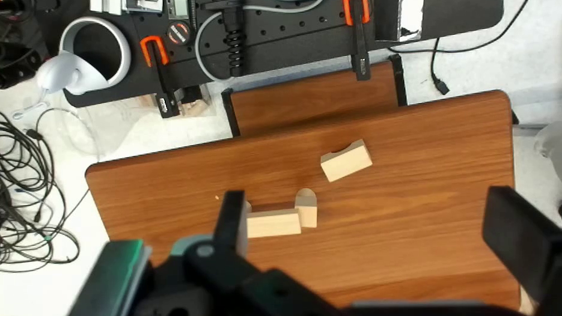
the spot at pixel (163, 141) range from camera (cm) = 155.9
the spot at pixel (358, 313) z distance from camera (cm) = 9.0
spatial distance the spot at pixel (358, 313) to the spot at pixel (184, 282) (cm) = 4.5
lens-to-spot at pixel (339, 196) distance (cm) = 62.6
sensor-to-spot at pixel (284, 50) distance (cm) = 58.0
